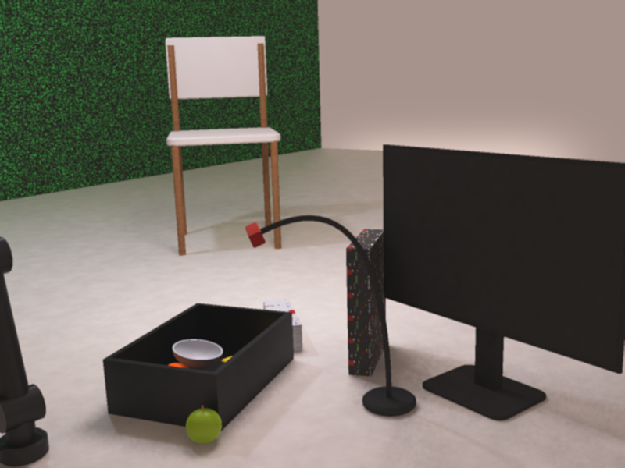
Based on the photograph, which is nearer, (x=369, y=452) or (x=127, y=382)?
(x=369, y=452)

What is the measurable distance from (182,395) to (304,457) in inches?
10.91

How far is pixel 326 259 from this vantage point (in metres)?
2.624

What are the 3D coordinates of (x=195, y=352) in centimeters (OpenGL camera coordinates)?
(-26.3, -26.8, -157.2)

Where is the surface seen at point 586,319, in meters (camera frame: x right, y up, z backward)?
(0.494, -0.154, -1.260)

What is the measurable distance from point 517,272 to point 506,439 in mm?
317

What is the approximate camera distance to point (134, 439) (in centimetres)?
133.6

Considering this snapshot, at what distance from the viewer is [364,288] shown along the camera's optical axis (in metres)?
1.542

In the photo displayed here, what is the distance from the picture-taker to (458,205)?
1.455 metres

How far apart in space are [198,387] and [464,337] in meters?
0.767

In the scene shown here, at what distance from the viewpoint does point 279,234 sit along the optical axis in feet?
9.159

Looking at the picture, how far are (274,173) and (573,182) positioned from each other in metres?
1.625

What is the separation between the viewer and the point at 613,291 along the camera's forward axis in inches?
47.63

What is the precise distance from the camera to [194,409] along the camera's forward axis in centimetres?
136.2

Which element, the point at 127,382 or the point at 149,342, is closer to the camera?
the point at 127,382

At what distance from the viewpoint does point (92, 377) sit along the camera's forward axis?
1.622 m

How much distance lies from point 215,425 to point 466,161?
0.716 m

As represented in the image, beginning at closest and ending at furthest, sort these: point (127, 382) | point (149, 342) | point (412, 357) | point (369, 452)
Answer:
point (369, 452)
point (127, 382)
point (149, 342)
point (412, 357)

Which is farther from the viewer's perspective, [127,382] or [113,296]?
[113,296]

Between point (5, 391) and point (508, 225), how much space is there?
3.231 ft

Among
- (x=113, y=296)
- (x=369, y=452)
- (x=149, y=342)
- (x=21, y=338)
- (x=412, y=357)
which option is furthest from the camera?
(x=113, y=296)

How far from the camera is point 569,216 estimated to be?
1254 millimetres

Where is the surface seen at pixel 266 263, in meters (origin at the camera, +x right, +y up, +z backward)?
(-0.170, -0.109, -2.594)
